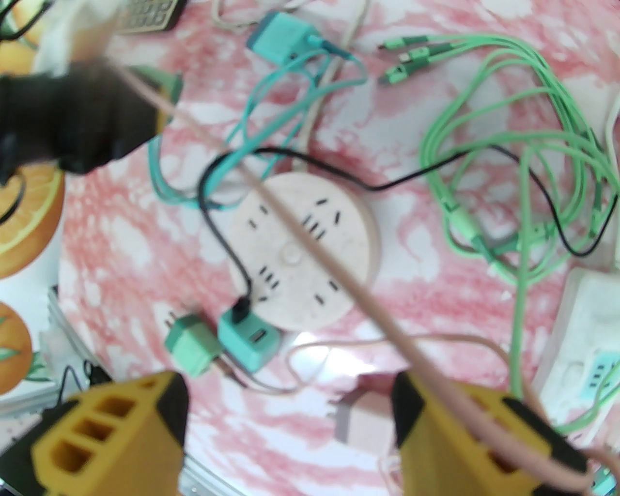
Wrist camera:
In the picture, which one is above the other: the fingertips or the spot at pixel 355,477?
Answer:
the fingertips
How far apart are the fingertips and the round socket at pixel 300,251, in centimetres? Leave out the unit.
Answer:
11.8
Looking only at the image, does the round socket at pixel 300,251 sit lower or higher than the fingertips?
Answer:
higher
